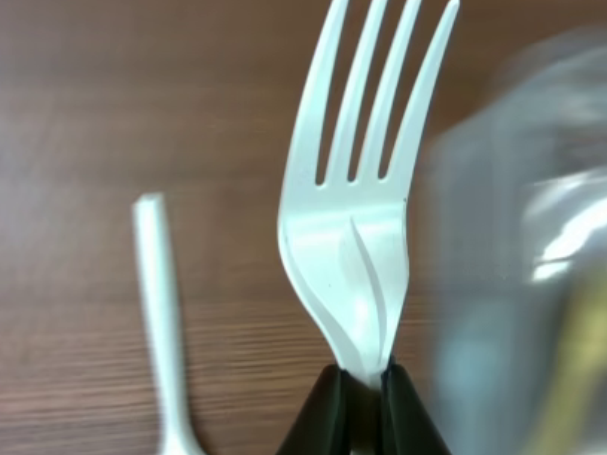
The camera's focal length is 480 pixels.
Tell me how far into the scene the surface at (500,231) sits, measured from the camera. Answer in centimetres. Digits only.
23.7

Next, the distance between the surface at (210,109) and the surface at (508,308). Answer in centimetres. Digits only.
17.6

I want to know how far the surface at (588,259) is from the camera. Answer in centimetres. Digits only.
24.2

Tell me the distance from the viewpoint to the surface at (149,204). Answer in centimetres. Digits only.
22.3

depth from camera for the surface at (210,109)
Answer in centimetres. Digits only.
22.4

So how far away from us is the surface at (522,266) in this picture? Answer in centimetres. Digits only.
23.9

Where along the depth axis is the surface at (426,382), counting from the camera? Answer in centimetres. Digits only.
23.6

